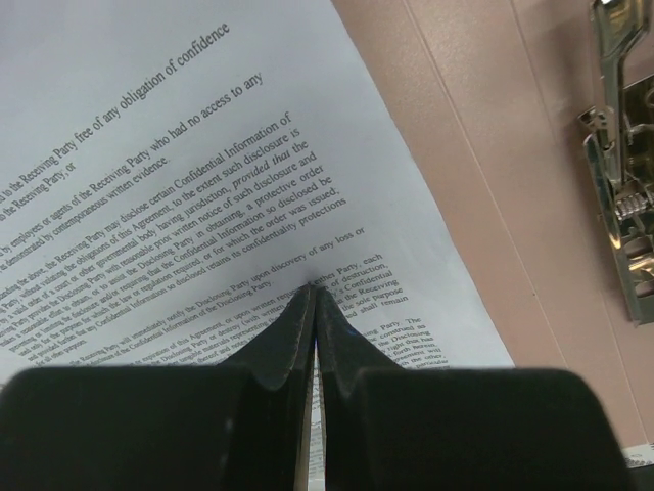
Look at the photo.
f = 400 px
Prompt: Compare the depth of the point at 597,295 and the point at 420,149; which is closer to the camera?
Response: the point at 420,149

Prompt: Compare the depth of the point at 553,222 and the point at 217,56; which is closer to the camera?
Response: the point at 217,56

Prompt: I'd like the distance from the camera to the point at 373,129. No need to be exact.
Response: 11 cm

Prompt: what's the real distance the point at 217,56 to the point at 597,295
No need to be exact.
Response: 15 cm

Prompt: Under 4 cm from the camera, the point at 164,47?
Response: no

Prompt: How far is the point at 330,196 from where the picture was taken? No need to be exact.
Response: 13 cm

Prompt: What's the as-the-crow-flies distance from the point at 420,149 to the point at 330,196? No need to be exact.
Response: 3 cm

